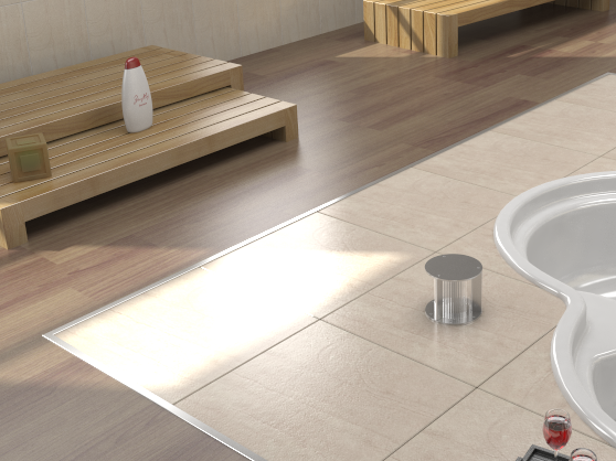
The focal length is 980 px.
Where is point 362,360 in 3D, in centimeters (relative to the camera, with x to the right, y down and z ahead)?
(13, 31, 241)

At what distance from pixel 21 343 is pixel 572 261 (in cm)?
183

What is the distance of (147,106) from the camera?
3.63 meters

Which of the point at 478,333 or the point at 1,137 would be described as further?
the point at 1,137

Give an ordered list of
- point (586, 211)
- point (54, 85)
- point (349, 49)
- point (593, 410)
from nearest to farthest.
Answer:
1. point (593, 410)
2. point (586, 211)
3. point (54, 85)
4. point (349, 49)

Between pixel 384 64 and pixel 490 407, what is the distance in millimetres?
2914

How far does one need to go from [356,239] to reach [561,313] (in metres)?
0.72

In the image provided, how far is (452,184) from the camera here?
338 cm

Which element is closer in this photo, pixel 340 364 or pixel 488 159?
pixel 340 364

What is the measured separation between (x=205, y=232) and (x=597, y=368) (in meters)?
1.30

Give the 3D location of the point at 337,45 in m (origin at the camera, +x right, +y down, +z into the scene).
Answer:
(0.16, -1.00, 5.23)

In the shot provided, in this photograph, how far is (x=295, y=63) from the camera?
494cm

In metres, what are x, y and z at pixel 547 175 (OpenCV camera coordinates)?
(0.84, -0.19, 3.41)

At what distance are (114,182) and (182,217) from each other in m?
0.28

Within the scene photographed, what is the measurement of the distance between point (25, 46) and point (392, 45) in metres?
1.93

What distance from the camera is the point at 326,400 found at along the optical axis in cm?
226

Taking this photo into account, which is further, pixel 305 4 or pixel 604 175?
pixel 305 4

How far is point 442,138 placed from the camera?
3.81 metres

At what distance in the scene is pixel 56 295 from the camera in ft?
9.21

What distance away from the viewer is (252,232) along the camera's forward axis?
10.2ft

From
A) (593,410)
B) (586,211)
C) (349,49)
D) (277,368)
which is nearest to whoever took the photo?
(593,410)

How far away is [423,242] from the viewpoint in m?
2.98

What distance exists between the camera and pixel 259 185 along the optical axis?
11.4 ft
